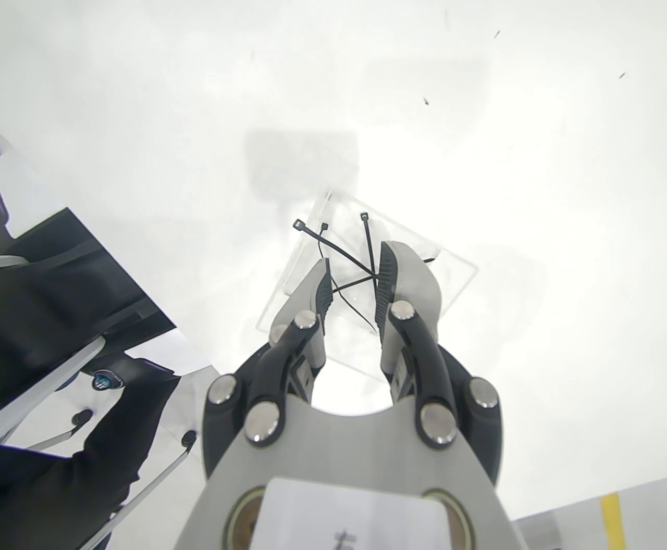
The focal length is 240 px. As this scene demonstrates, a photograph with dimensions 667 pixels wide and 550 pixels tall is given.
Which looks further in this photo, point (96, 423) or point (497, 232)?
point (96, 423)

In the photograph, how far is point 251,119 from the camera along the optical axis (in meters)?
0.135

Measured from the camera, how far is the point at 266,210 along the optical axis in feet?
0.501

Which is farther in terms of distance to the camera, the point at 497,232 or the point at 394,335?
the point at 497,232

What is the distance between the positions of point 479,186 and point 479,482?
146 millimetres

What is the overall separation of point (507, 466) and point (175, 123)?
405mm

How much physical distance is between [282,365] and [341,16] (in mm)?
166

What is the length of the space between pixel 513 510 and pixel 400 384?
34.7 cm

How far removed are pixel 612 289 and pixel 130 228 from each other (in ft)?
1.129

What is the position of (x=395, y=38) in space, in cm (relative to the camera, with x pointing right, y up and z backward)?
(2.2, 11.6, -12.3)

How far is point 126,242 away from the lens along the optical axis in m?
0.158

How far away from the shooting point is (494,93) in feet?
0.433

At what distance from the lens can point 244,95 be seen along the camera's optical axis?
0.430 ft

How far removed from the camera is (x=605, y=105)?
0.439 feet

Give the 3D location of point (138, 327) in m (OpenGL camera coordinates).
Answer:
(-0.477, -0.155, -0.516)

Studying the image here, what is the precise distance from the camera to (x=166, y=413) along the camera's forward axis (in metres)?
1.068

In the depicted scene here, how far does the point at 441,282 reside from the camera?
17.1 centimetres

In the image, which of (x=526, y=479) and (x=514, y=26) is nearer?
(x=514, y=26)

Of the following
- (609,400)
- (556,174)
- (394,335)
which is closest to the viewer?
(394,335)

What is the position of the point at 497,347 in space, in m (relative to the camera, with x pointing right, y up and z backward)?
(0.118, -0.074, -0.190)

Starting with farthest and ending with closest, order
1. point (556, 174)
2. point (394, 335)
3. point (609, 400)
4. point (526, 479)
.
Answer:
point (526, 479), point (609, 400), point (556, 174), point (394, 335)

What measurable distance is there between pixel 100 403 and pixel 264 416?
1.614 m

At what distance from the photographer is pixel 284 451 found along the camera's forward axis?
0.174ft
